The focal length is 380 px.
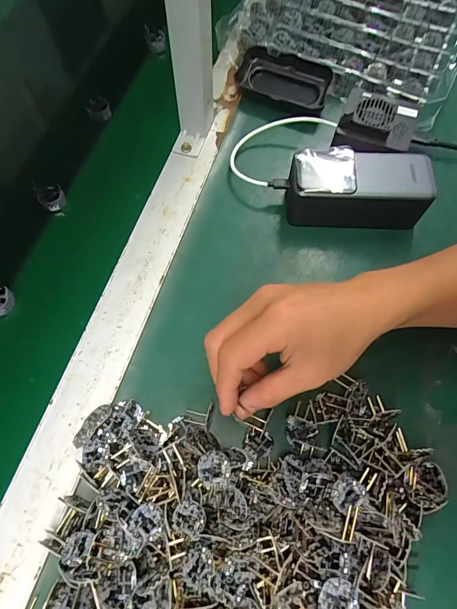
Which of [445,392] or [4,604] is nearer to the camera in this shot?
[4,604]

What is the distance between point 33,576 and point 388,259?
405 mm

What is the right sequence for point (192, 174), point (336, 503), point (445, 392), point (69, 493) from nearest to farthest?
point (336, 503) → point (69, 493) → point (445, 392) → point (192, 174)

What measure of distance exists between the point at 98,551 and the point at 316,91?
0.49 metres

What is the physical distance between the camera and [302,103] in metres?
0.43

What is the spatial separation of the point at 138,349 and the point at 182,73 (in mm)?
262

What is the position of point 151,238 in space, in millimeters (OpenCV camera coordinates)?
(-77, -66, 376)

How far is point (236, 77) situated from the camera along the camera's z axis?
1.445ft

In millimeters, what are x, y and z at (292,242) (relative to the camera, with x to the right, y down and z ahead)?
(64, -62, 382)

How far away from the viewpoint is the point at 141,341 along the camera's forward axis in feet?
1.11

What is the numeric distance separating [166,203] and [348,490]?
0.31 meters

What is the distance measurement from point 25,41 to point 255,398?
0.88 metres

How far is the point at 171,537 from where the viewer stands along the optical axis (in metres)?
0.25

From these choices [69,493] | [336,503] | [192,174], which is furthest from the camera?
[192,174]

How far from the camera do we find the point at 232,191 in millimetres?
401

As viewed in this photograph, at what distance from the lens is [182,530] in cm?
25.0

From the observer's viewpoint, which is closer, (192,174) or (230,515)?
(230,515)

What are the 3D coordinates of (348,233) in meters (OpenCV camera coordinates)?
(0.122, -0.072, 0.384)

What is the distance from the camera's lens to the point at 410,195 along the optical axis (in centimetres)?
34.2

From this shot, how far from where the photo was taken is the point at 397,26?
45.9 centimetres

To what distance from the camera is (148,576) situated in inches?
9.70

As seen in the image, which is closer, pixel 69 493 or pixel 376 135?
pixel 69 493

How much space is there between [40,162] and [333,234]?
0.61 meters
